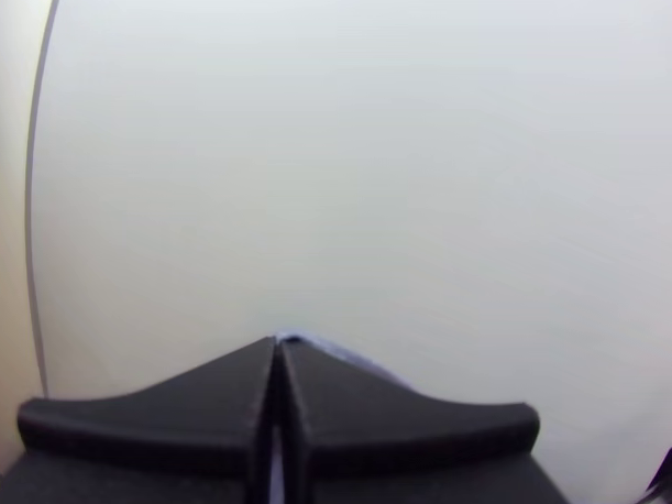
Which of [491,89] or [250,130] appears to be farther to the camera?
[250,130]

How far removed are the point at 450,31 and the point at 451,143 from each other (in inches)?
5.36

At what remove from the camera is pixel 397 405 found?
0.176ft

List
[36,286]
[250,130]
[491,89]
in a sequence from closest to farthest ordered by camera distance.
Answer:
[491,89], [250,130], [36,286]

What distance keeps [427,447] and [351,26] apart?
45.4 centimetres

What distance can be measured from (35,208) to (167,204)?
318 mm

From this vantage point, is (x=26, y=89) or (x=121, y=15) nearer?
(x=121, y=15)

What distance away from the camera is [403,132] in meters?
0.408

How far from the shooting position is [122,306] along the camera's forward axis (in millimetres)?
528

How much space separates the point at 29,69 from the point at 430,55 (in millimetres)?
692

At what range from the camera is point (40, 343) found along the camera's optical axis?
602 mm

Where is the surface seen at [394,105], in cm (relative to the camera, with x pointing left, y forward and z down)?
(-7.0, 40.5, -16.4)

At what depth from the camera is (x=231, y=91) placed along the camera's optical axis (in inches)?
16.99

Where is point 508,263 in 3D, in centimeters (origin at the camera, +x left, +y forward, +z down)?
(-20.6, 41.8, 1.4)

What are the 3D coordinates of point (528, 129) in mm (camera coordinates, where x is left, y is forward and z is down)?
(-228, 384, -138)

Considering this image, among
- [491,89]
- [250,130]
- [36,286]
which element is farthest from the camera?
[36,286]

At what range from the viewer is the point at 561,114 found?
0.373m

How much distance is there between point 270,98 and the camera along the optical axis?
0.426m

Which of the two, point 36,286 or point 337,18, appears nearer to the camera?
point 337,18

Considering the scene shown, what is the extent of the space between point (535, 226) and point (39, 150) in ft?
2.548

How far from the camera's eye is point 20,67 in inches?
18.81

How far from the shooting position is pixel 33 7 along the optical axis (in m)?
0.448

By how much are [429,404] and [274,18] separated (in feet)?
1.566
